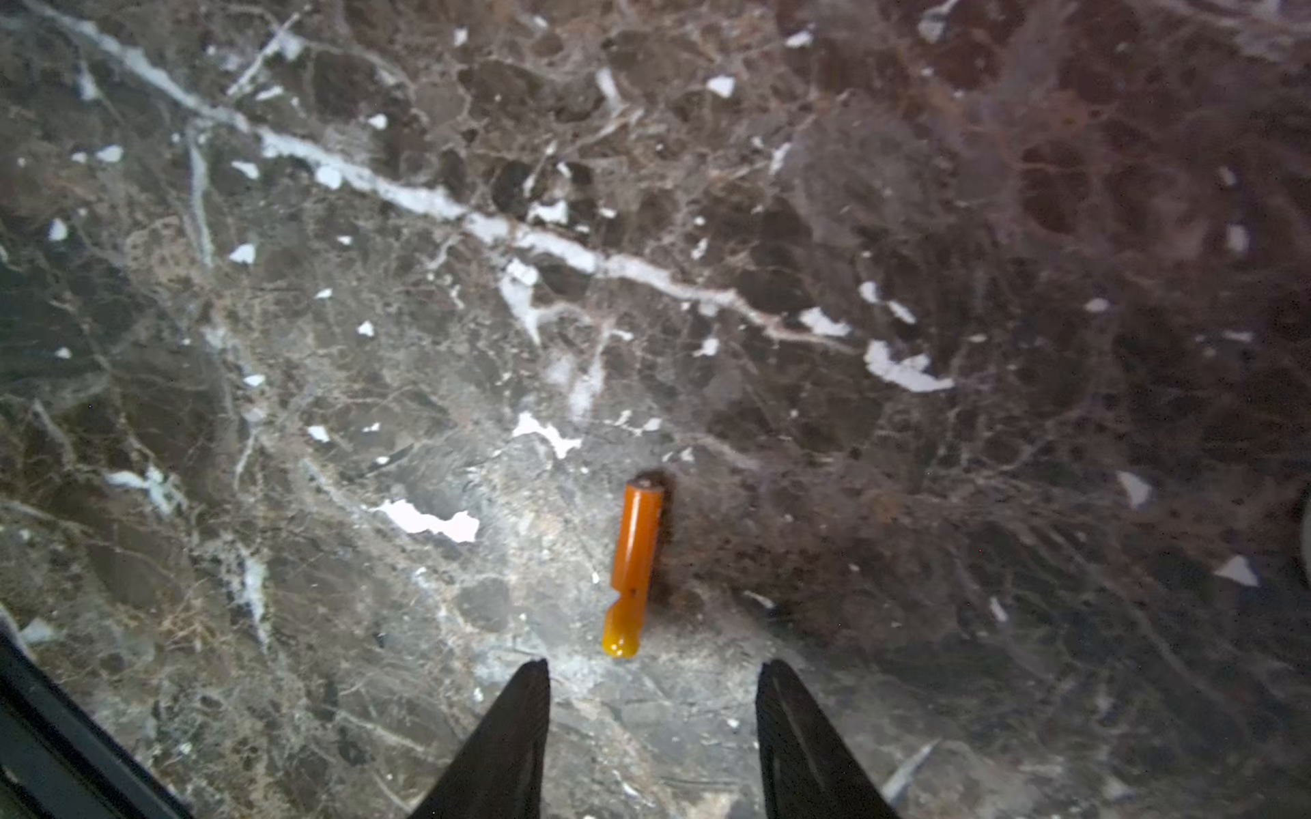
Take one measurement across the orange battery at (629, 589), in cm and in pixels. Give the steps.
Physical size: about 4.5 cm
Opposite edges: (618, 658), (648, 478)
Size in the image = sqrt((648 - 618)^2 + (658 - 478)^2) = 182 px
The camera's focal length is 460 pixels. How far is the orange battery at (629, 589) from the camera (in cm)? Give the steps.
Depth = focal length * physical size / size in the image = 460 * 4.5 / 182 = 11.4 cm
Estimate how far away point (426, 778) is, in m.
0.144
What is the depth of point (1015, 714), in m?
0.116
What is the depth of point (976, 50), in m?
0.106
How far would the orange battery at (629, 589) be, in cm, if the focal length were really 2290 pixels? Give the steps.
Depth = focal length * physical size / size in the image = 2290 * 4.5 / 182 = 56.6 cm
